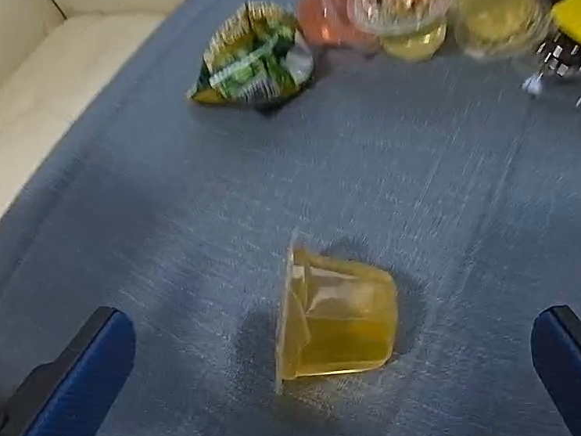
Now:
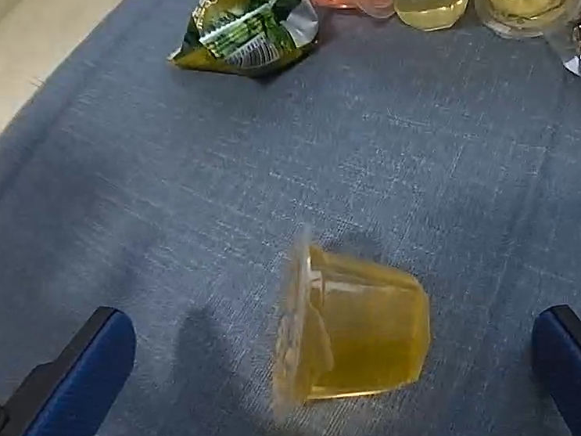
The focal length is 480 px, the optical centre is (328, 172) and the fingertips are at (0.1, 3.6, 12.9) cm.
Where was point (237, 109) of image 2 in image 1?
[245, 139]
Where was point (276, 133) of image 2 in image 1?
[279, 158]
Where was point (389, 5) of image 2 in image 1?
[375, 40]
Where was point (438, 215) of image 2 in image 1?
[415, 222]
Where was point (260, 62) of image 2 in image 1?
[264, 98]
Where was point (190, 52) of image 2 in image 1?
[204, 89]
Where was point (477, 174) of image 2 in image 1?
[450, 185]
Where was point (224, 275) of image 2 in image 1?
[237, 280]
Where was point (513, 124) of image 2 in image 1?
[483, 140]
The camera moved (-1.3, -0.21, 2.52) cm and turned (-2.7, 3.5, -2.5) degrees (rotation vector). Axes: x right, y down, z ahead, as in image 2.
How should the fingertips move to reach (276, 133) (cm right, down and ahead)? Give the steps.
In image 1: (279, 158)
Lens distortion: small
Without the rotation = (279, 158) rotated by (2.7, -3.5, 2.5) degrees = (250, 132)
Disparity in x = 250 − 276 = -26 px
Pixels from centre = 250 − 328 = -78 px
Depth = (focal length × move right − pixels from centre × move ahead) / disparity = (480 × (-1.3) − (-78) × 2.52) / (-26) = (-624 − (-196.56)) / (-26) = -427.44 / (-26) = 16.4 cm
Right of the camera = (x − centre x) × depth / focal length = (276 − 328) × 16.4 / 480 = -1.8 cm
Down from the camera = (y − centre y) × depth / focal length = (133 − 172) × 16.4 / 480 = -1.3 cm
Offset = (right, down, depth) − fingertips = (-1.8, -1.3, 16.4) − (0.1, 3.6, 12.9) = (-1.9, -4.9, 3.5) cm
Between the fingers? no
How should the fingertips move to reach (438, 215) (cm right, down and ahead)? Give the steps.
In image 1: (415, 222)
Lens distortion: small
Without the rotation = (415, 222) rotated by (2.7, -3.5, 2.5) degrees = (383, 202)
Disparity in x = 383 − 438 = -55 px
Pixels from centre = 383 − 328 = 55 px
Depth = (focal length × move right − pixels from centre × move ahead) / disparity = (480 × (-1.3) − 55 × 2.52) / (-55) = (-624 − 138.6) / (-55) = -762.6 / (-55) = 13.9 cm
Right of the camera = (x − centre x) × depth / focal length = (438 − 328) × 13.9 / 480 = 3.2 cm
Down from the camera = (y − centre y) × depth / focal length = (215 − 172) × 13.9 / 480 = 1.2 cm
Offset = (right, down, depth) − fingertips = (3.2, 1.2, 13.9) − (0.1, 3.6, 12.9) = (3.1, -2.4, 1.0) cm
Between the fingers? no
